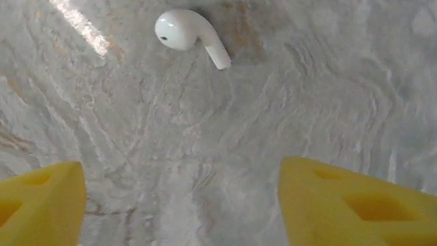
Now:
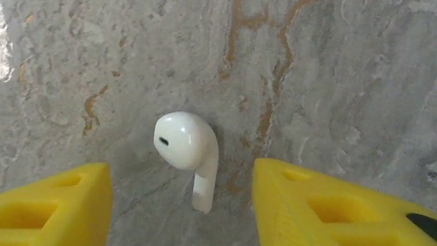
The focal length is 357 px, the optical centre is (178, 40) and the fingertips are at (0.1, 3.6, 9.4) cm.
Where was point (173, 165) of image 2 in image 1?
[181, 50]
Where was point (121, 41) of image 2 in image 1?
out of view
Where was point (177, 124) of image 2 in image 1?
[164, 23]
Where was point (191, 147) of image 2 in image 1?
[180, 32]
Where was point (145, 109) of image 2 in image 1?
[145, 25]
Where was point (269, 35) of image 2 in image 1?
out of view
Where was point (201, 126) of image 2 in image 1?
[181, 14]
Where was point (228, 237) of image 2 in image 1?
[262, 74]
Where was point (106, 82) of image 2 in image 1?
[108, 23]
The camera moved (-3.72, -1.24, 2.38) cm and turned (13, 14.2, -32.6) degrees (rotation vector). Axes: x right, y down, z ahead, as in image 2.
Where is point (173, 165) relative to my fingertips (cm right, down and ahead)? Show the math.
Match in image 1: (181, 50)
Lens distortion: small
Without the rotation = (181, 50) rotated by (-13, -14.2, 32.6) degrees = (64, 105)
Disparity in x = 64 - 173 = -109 px
Pixels from centre = 64 - 178 = -114 px
Depth = (focal length · move right - pixels from centre · move ahead) / disparity = (357 · (-3.72) - (-114) · 2.38) / (-109) = (-1328.04 - (-271.32)) / (-109) = -1056.72 / (-109) = 9.7 cm
Right of the camera = (x - centre x) · depth / focal length = (173 - 178) · 9.7 / 357 = -0.1 cm
Down from the camera = (y - centre y) · depth / focal length = (165 - 40) · 9.7 / 357 = 3.4 cm
From the fingertips = (right, down, depth) - fingertips = (-0.1, 3.4, 9.7) - (0.1, 3.6, 9.4) = (-0.2, -0.2, 0.3) cm
If I closed now, would that point be between the fingertips? yes
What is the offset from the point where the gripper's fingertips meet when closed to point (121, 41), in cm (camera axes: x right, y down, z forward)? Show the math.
Match in image 1: out of view, so can't triangulate
Estimated depth ≈ 9.9 cm
Right of the camera = (x - centre x) · depth / focal length = (121 - 178) · 9.9 / 357 = -1.6 cm
Down from the camera = (y - centre y) · depth / focal length = (41 - 40) · 9.9 / 357 = 0.0 cm
From the fingertips = (right, down, depth) - fingertips = (-1.6, 0.0, 9.9) - (0.1, 3.6, 9.4) = (-1.7, -3.6, 0.5) cm
If I closed now, would that point be between the fingertips? no
